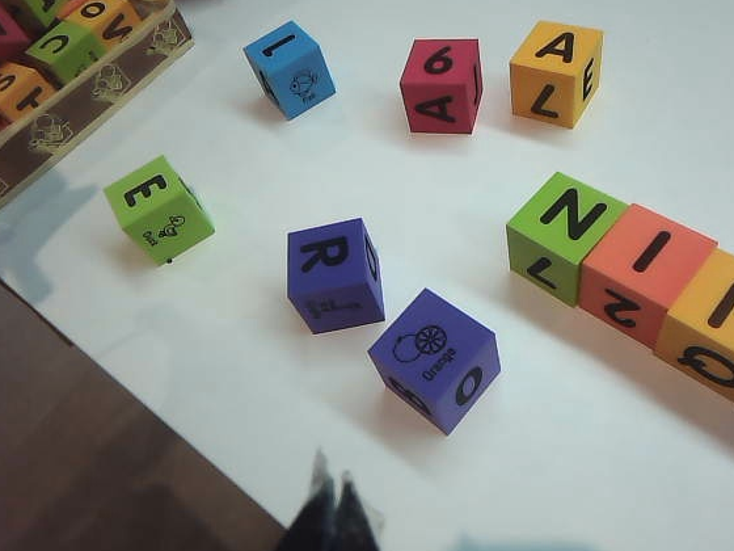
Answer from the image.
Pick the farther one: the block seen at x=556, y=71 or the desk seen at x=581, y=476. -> The farther one is the block.
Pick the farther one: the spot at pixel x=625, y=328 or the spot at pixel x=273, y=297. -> The farther one is the spot at pixel x=273, y=297.
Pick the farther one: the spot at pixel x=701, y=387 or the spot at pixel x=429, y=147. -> The farther one is the spot at pixel x=429, y=147.
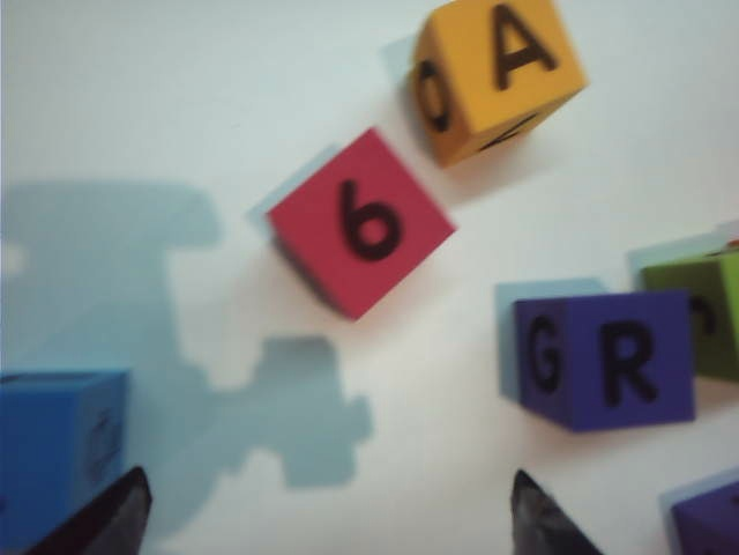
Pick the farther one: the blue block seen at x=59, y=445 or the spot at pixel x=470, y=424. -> The farther one is the spot at pixel x=470, y=424.
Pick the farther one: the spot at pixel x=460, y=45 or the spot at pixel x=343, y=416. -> The farther one is the spot at pixel x=343, y=416.
